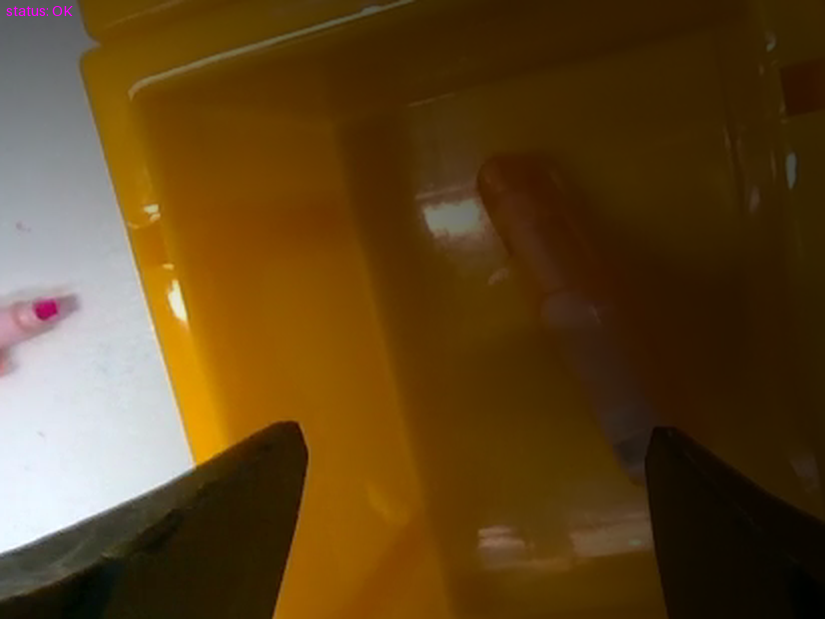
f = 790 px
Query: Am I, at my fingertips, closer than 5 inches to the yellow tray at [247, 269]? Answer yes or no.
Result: Yes
